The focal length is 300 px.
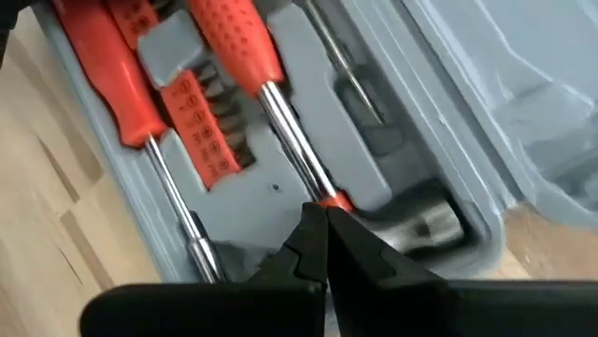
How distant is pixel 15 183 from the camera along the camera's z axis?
0.141 metres

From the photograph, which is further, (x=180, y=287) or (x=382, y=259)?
(x=382, y=259)

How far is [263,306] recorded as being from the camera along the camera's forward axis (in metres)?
0.034

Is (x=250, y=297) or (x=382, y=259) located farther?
(x=382, y=259)

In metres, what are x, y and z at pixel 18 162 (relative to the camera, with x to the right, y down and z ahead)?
(-0.131, -0.003, 0.140)

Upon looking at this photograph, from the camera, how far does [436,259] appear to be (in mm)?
104

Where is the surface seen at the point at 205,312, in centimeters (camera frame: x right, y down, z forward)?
(-1.1, 1.6, 3.5)

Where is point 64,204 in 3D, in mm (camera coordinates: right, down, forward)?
(-108, 16, 138)

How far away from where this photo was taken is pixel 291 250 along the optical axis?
7.1 cm

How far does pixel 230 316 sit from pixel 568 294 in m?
0.039

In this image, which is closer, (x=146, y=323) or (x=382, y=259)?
(x=146, y=323)

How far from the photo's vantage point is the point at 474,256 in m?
0.103

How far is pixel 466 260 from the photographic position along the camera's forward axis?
103 mm

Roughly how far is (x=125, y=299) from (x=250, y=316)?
1.4 centimetres

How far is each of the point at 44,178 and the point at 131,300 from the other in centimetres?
14.4

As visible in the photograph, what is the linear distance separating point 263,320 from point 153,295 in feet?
0.042

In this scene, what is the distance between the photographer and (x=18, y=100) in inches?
5.46

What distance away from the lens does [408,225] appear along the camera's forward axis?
10.5 cm

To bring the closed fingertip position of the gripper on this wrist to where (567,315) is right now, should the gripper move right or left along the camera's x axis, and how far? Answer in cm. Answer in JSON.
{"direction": "right", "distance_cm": 2.1}

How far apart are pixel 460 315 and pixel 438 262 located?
7.5cm

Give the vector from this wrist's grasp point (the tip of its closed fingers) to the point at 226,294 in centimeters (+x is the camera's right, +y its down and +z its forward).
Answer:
(-1.9, -0.4, -7.5)

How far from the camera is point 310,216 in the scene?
0.093 m

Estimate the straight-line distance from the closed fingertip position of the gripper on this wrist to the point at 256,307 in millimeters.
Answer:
76
